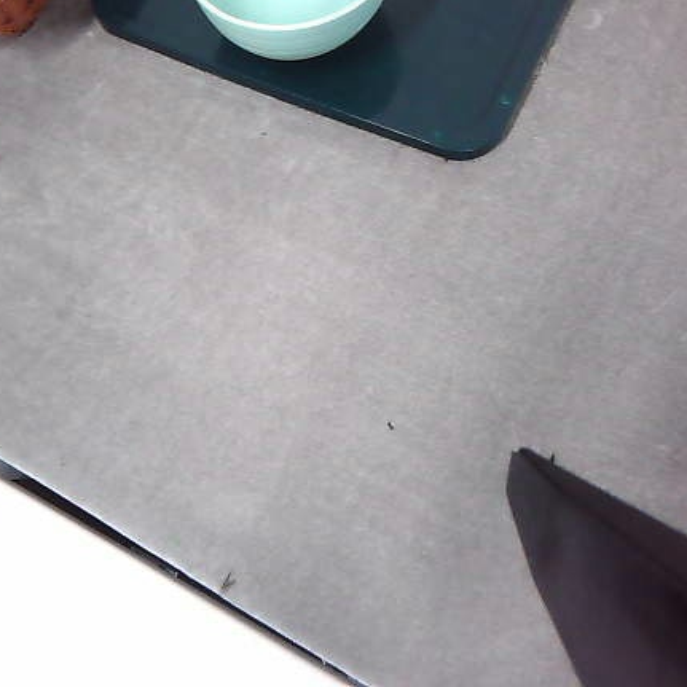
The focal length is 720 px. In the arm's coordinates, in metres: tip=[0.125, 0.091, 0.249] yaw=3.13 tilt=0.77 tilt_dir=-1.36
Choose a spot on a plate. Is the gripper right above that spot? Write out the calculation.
Plate: at (471, 51)
Where the gripper would land: (343, 549)
Error right in the image ~ 0.082 m
Error up in the image ~ 0.266 m
Image right, in the arm's axes = (cos(yaw), sin(yaw)) = (cos(3.13), sin(3.13)) = (-1.000, 0.012)
Image up, in the arm's axes = (-sin(yaw), cos(yaw)) = (-0.012, -1.000)
Move = error right * image right + error up * image up = 0.082 * (-1.000, 0.012) + 0.266 * (-0.012, -1.000) = (-0.085, -0.265) m
New position = tip + move = (0.125, 0.091) + (-0.085, -0.265) = (0.040, -0.174) m
Distance to move = sqrt((-0.085)**2 + (-0.265)**2) = 0.278 m
Lined up (within 0.02 m)? 0.278 >= 0.02, so no
